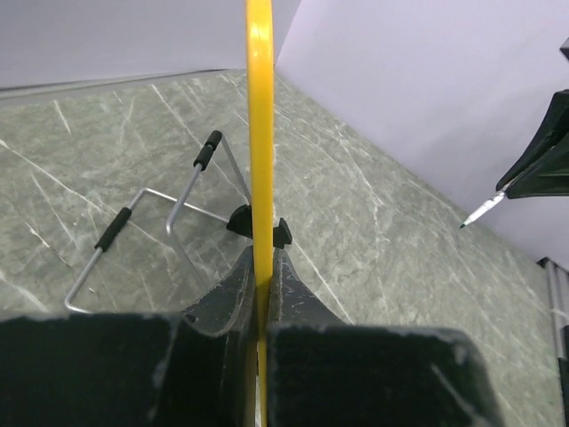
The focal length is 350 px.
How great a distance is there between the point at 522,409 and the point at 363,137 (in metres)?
0.52

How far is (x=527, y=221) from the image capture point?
0.67m

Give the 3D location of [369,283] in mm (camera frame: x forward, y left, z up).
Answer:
(427, -106, -83)

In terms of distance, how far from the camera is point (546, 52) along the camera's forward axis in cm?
56.3

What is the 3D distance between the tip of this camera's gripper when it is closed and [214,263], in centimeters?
21.6

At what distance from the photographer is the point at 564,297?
0.60 metres

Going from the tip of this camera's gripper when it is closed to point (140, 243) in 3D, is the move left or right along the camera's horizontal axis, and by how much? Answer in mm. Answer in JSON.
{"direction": "left", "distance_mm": 132}

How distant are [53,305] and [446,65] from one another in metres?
0.70

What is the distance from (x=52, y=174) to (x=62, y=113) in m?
0.11

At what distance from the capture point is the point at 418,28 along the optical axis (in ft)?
2.09

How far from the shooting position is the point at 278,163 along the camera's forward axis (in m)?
0.53

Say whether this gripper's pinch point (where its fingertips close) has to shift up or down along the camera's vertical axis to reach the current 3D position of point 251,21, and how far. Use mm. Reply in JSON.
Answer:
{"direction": "up", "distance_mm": 59}

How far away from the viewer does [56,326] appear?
0.03 m

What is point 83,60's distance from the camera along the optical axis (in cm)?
45.5

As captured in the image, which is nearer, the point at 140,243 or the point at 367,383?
the point at 367,383

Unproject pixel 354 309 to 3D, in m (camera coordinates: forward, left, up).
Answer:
(0.387, -0.079, -0.104)

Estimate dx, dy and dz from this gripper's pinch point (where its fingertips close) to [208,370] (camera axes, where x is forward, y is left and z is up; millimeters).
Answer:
(-99, 5, -5)

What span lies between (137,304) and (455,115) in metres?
0.65

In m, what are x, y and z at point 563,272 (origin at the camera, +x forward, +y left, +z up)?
(0.665, -0.541, -0.110)

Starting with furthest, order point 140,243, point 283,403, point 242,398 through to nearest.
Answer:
point 140,243 → point 242,398 → point 283,403

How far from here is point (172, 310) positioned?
30.0 cm

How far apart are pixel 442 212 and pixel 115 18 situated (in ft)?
1.98

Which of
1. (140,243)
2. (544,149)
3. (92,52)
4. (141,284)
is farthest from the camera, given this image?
(92,52)

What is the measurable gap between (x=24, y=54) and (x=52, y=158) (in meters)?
0.14

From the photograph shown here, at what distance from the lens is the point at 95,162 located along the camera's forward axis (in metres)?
0.38

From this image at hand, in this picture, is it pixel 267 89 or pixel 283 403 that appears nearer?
pixel 283 403

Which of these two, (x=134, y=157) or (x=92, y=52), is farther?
(x=92, y=52)
